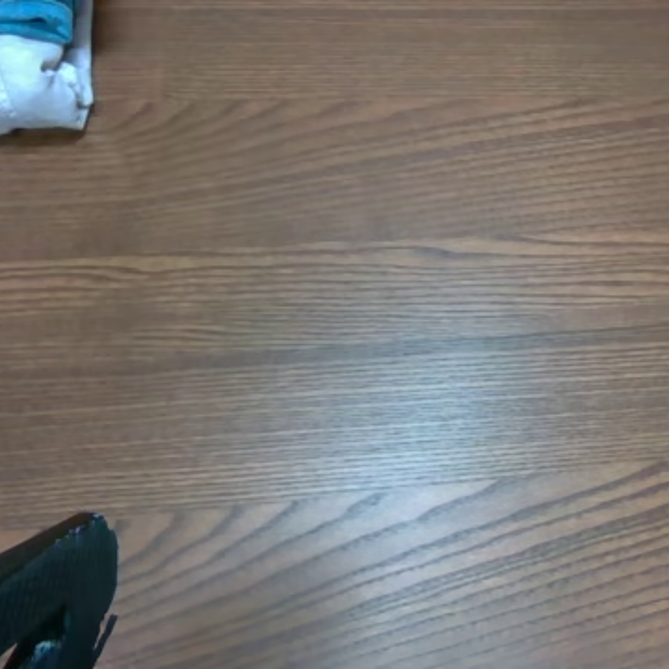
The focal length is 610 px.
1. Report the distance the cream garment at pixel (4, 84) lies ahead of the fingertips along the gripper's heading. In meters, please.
0.316 meters
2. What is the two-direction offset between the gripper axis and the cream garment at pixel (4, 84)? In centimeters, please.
Left 24.0 centimeters / up 5.0 centimeters
